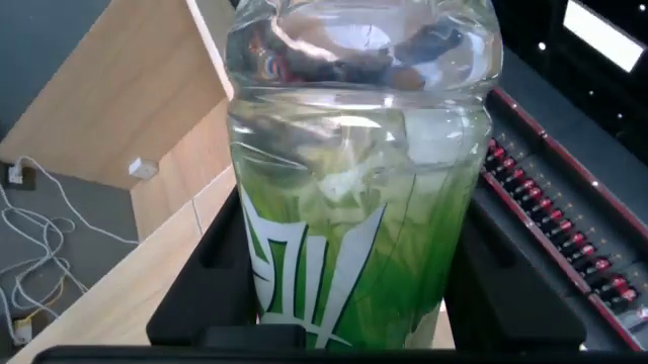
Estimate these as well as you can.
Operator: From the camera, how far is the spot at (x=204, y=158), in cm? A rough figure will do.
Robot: 129 cm
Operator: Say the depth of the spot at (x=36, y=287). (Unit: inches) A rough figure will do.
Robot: 39 in
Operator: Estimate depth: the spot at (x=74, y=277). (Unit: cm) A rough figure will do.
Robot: 109 cm
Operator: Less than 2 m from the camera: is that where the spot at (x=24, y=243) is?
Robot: yes
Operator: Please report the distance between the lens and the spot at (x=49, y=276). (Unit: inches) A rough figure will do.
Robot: 41 in
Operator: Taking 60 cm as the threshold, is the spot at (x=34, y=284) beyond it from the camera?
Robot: yes
